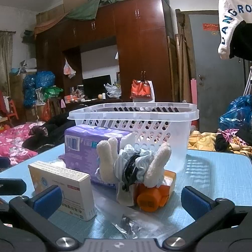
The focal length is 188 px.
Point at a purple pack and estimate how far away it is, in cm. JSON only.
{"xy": [89, 148], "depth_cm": 31.8}
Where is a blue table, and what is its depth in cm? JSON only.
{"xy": [219, 173], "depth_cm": 34.9}
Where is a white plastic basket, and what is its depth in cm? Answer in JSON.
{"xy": [139, 123], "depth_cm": 34.3}
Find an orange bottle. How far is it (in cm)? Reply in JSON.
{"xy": [153, 197], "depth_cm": 24.7}
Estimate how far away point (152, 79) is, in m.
2.479
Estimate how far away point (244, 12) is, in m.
0.900
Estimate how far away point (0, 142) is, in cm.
143.7
